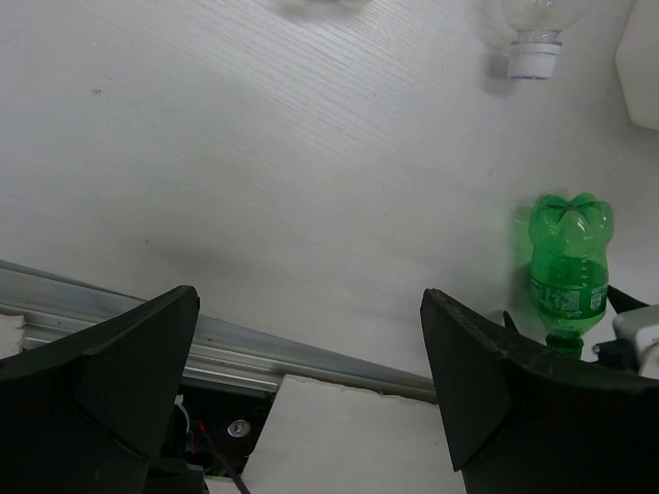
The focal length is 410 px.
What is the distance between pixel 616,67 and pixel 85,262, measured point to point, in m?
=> 0.45
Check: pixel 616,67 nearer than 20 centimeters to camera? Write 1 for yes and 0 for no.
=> 0
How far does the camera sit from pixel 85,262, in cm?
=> 29
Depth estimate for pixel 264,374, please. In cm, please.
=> 37
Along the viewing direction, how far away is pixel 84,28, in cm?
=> 24
